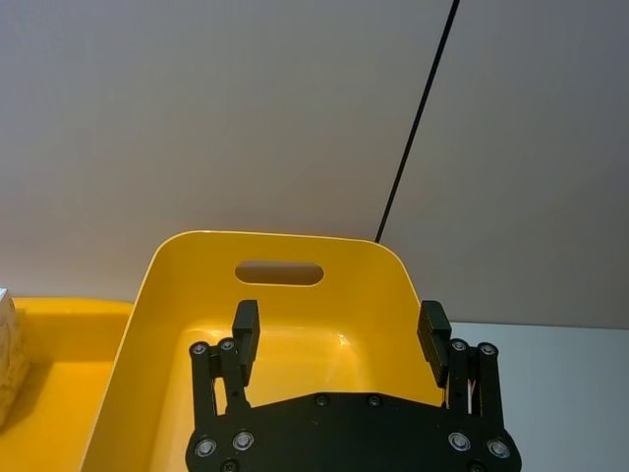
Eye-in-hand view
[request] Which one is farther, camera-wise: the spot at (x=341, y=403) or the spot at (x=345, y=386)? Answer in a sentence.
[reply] The spot at (x=345, y=386) is more distant.
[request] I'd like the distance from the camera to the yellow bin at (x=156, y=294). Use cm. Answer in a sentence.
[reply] It's about 30.0 centimetres away.
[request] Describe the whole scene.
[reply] A two-fingered gripper is in front of a glossy bin with an oval handle slot, which stands near a plain wall. Part of another container shows on the left, with a pale object at the edge of the view. A light surface is visible on the right, and a thin dark line runs diagonally across the wall.
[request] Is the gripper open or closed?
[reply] It is open.
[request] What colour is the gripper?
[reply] Black, with silver-coloured screws.
